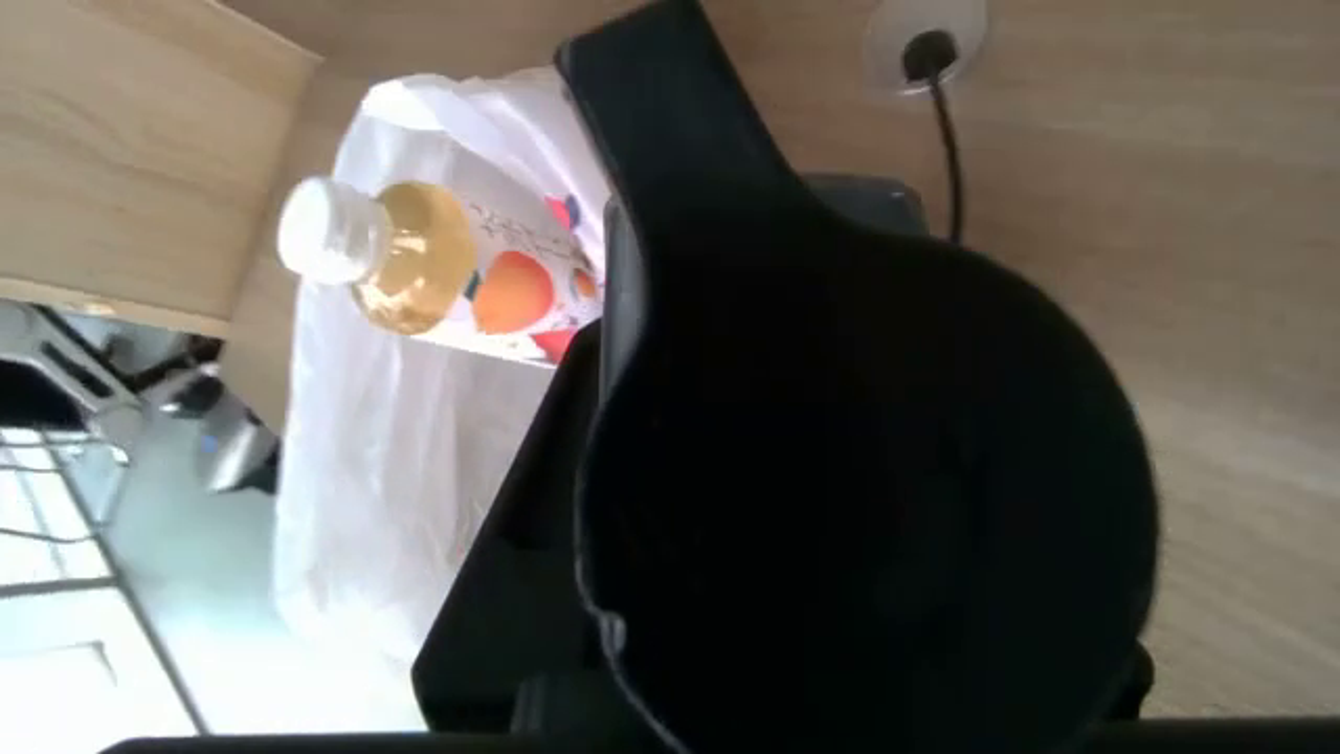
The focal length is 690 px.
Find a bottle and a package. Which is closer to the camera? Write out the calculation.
Bottle: at (453, 273), depth ≈ 28.1 cm
Package: at (411, 411), depth ≈ 42.3 cm
Depths: 28.1 < 42.3
Answer: bottle
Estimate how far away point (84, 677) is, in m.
2.105
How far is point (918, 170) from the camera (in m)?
0.318
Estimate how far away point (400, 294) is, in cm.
27.7
